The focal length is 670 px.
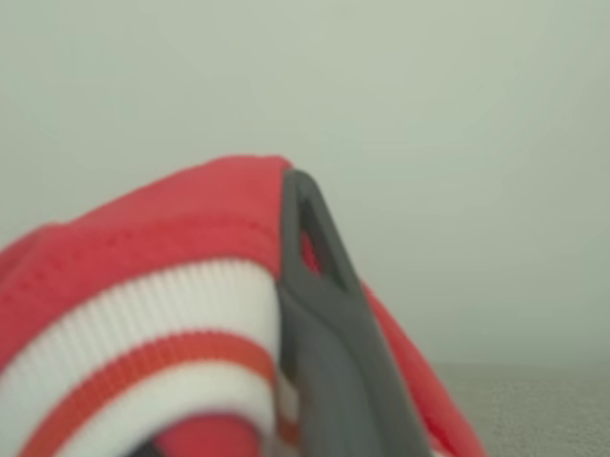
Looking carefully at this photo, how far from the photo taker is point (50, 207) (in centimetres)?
69.8

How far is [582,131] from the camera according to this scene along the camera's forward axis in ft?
2.150

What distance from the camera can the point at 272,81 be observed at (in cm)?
64.1

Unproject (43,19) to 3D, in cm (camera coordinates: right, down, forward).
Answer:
(-25.2, -20.1, 61.8)

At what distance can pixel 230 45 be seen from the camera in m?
0.627

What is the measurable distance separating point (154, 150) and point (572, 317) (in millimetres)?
464

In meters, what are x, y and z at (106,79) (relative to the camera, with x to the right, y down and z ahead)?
(-0.196, -0.147, 0.642)

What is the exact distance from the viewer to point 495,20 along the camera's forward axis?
0.615 metres

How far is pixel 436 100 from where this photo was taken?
2.119 feet

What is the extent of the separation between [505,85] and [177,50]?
12.11 inches

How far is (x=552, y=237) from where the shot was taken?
70.4 cm

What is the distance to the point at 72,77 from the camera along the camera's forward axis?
0.641m

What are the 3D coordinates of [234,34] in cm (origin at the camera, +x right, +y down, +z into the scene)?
(-6.6, -18.2, 62.2)

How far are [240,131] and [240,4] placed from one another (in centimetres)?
12.3

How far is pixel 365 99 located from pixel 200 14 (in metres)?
0.176

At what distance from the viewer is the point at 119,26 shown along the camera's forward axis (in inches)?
24.44
